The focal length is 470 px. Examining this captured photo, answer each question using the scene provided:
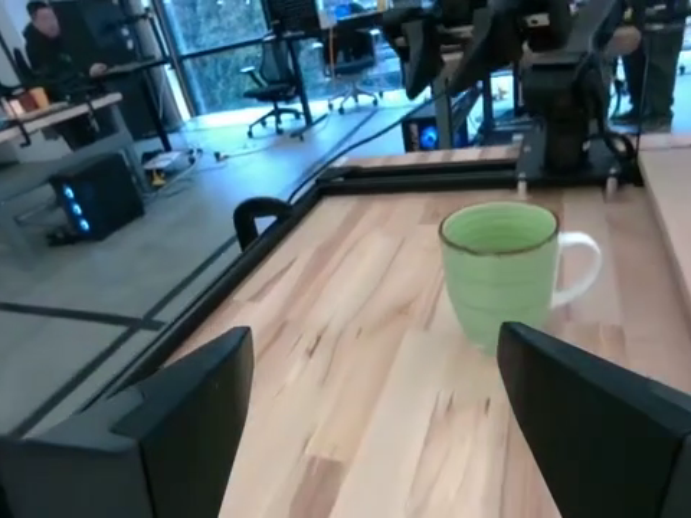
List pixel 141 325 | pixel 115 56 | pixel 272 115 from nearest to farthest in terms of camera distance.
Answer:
pixel 141 325, pixel 115 56, pixel 272 115

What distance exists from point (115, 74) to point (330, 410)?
401.1cm

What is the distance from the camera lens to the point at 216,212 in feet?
10.539

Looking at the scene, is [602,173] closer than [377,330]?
No

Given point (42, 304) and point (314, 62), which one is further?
point (314, 62)

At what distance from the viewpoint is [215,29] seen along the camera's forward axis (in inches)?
182.92

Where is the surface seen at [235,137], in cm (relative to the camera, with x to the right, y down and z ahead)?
(-116.0, -127.5, 486.4)

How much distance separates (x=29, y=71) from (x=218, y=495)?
412.2cm

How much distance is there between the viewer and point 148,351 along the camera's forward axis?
1.480ft

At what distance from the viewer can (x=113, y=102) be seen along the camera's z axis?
3.369 m

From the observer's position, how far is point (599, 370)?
7.9cm

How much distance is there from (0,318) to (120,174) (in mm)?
1302

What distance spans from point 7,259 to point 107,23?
6.763ft

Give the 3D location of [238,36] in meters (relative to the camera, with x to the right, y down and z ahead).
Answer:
(-1.083, -2.236, 4.657)

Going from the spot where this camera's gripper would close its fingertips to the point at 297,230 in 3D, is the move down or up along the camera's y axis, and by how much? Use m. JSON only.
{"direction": "up", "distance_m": 0.060}

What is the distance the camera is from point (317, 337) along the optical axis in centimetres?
44.7

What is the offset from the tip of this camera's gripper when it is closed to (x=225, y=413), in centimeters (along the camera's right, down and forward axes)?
(-2.9, 0.8, -2.4)

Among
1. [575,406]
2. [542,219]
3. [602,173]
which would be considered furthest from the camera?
[602,173]

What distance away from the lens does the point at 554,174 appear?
618mm

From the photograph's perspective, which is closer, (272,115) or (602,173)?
(602,173)

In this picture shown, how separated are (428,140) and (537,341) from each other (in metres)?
2.488

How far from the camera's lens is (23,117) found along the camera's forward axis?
2.898 m

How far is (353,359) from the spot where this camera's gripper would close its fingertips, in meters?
0.308

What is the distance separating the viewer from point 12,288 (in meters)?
2.766

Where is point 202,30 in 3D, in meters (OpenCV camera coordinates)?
(-1.453, -2.309, 4.669)

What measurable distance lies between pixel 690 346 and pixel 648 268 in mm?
110

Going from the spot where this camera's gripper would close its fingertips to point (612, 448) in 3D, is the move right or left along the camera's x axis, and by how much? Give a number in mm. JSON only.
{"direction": "right", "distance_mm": 33}
